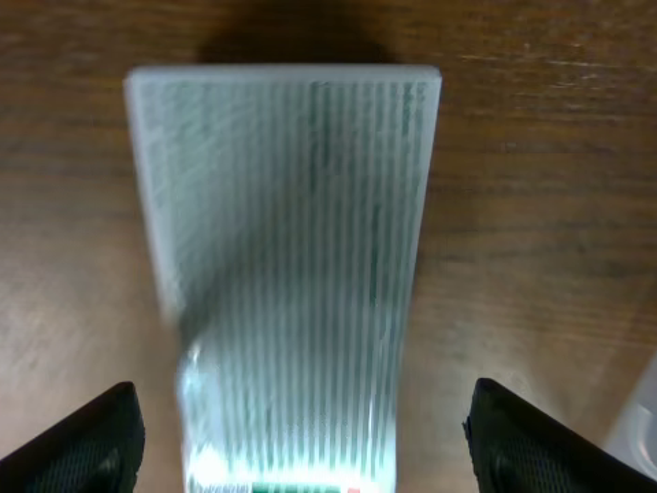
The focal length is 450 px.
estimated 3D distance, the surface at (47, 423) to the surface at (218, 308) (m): 0.093
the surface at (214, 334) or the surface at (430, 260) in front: surface at (214, 334)
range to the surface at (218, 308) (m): 0.078
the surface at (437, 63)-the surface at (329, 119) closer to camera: surface at (329, 119)
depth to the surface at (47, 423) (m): 0.129
